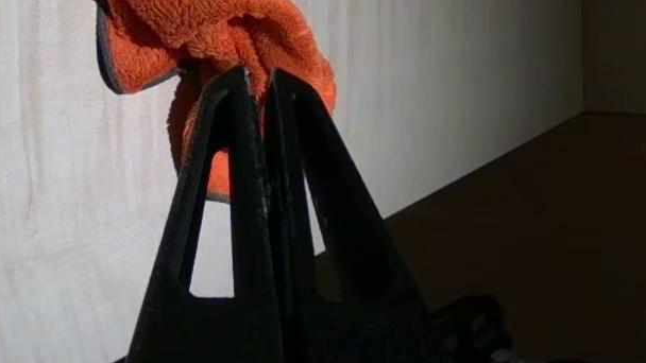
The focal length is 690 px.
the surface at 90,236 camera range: 33 centimeters.
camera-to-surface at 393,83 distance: 54 centimeters.
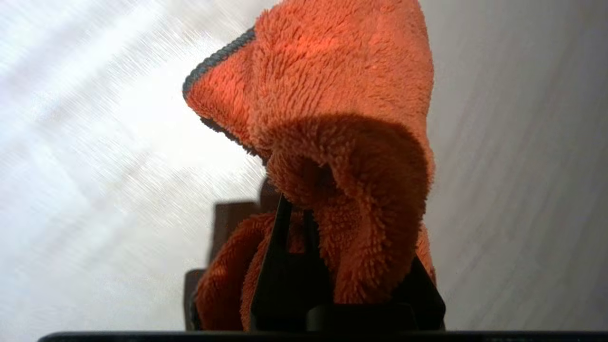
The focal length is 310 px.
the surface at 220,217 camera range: 14 centimeters.
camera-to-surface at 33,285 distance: 13 centimeters.
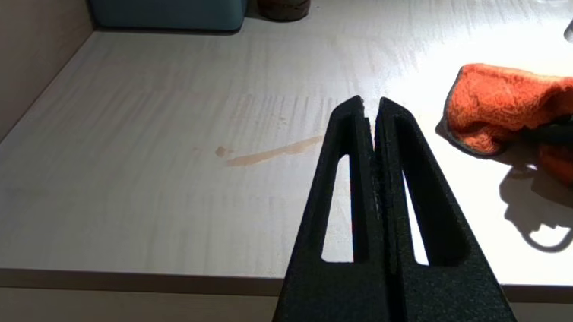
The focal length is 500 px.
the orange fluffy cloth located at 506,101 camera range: 38 centimeters.
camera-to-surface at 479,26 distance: 57 centimeters.
